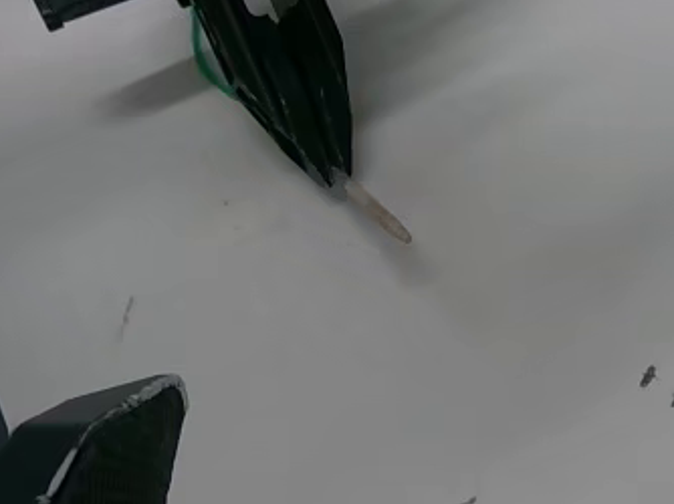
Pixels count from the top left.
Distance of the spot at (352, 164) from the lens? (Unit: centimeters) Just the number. 26.7
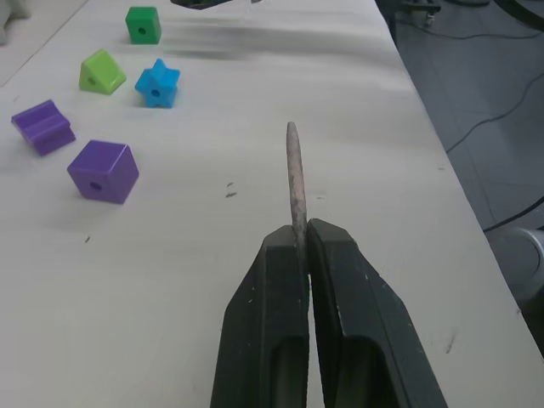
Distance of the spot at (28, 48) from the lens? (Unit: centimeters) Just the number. 37.8
